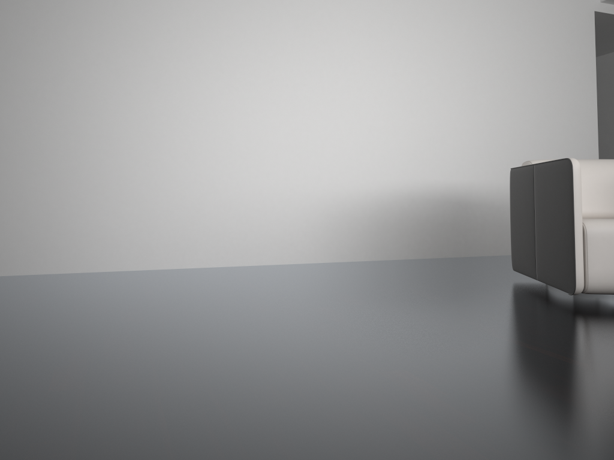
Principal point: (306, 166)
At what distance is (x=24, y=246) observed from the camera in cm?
321

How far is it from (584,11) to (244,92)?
341 centimetres

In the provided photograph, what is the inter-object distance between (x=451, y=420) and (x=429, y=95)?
3443 millimetres

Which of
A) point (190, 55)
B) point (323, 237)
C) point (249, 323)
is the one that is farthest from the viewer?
point (323, 237)

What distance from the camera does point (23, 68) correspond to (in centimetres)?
326

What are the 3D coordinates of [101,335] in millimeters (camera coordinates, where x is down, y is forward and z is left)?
(576, 1805, 702)

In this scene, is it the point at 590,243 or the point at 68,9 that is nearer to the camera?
the point at 590,243

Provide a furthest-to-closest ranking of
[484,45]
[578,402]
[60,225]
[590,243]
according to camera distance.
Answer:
[484,45] → [60,225] → [590,243] → [578,402]

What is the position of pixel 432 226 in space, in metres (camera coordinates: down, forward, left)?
(0.48, 4.24, -1.00)

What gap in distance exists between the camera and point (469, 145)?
4410mm

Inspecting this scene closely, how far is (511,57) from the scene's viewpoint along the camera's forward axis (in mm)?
4620

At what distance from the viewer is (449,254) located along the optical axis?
14.0ft

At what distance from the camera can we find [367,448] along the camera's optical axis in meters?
0.99

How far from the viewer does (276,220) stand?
12.4ft

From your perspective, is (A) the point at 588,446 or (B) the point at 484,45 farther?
(B) the point at 484,45

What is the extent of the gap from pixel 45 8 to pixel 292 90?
170 cm

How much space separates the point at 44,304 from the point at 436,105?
3.18m

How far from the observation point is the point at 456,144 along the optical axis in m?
4.36

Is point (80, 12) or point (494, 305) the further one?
point (80, 12)

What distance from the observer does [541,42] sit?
15.6 feet

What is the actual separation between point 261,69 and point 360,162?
1024 mm

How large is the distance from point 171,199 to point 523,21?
11.2ft

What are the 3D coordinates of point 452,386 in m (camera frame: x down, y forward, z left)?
(0.55, 1.33, -0.37)
